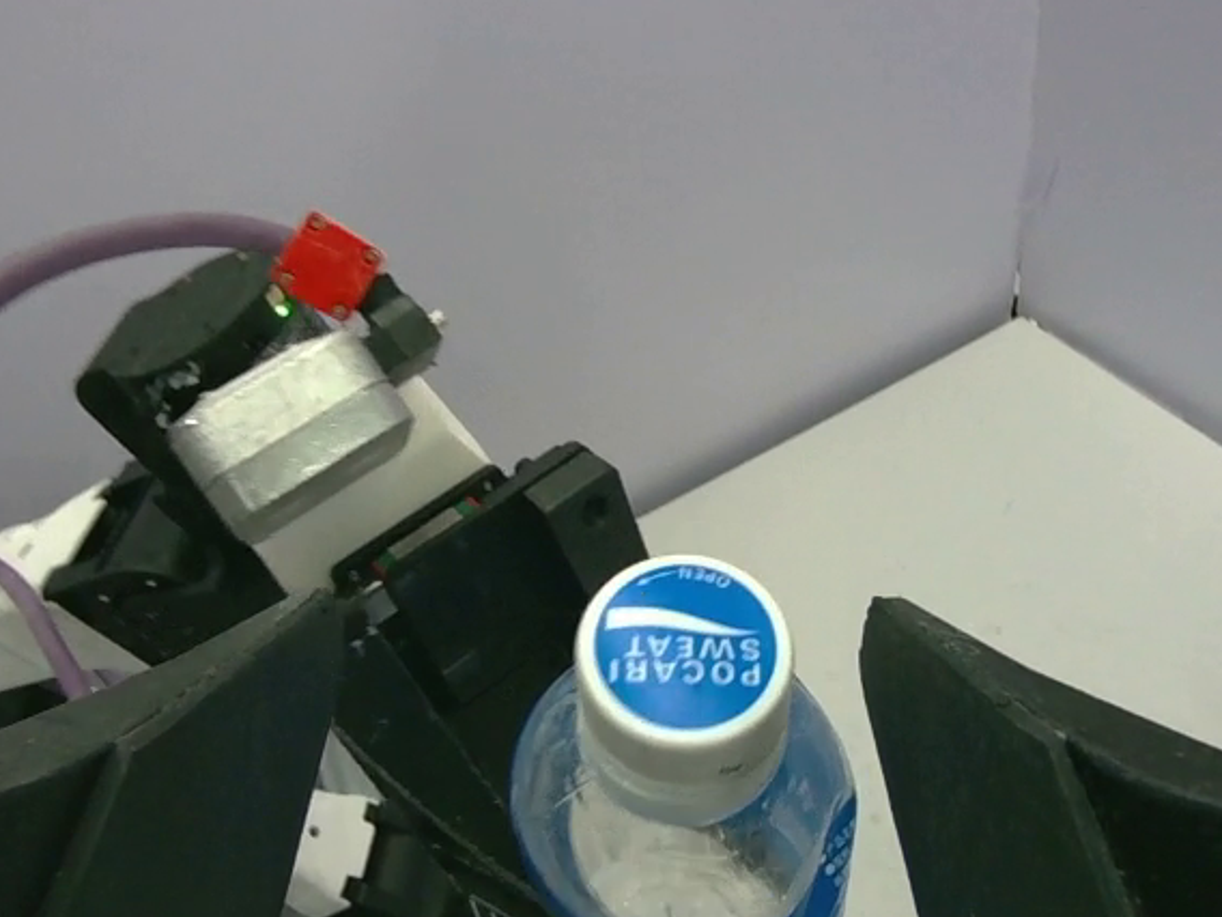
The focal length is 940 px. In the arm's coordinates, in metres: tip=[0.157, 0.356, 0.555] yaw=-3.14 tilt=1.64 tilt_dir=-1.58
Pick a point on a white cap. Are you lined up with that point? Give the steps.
White cap: pixel (683, 659)
Spot straight below the gripper: below the image
Offset right in the image ≈ 0.015 m
Offset up in the image ≈ -0.022 m, ignoring height (the point only appears above the landing spot because of the viewpoint)
Image right, in the arm's axes = (cos(yaw), sin(yaw)) = (cos(-3.14), sin(-3.14)) = (-1.000, -0.002)
Image up, in the arm's axes = (-sin(yaw), cos(yaw)) = (0.002, -1.000)
Move = offset right × image right + offset up × image up = 0.015 × (-1.000, -0.002) + (-0.022) × (0.002, -1.000) = (-0.015, 0.022) m
Goal = tip + move = (0.157, 0.356) + (-0.015, 0.022) = (0.142, 0.378) m
Length of the move = √((-0.015)² + 0.022²) = 0.027 m
Lined up (within 0.02 m)? 0.027 ≥ 0.02, so no
